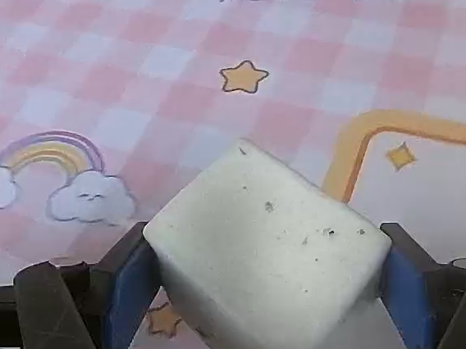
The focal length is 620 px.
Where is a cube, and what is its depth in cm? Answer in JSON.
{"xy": [265, 271], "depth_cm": 12.2}
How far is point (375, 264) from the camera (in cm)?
12.0
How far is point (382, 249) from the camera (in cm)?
12.2
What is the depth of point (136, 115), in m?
0.32
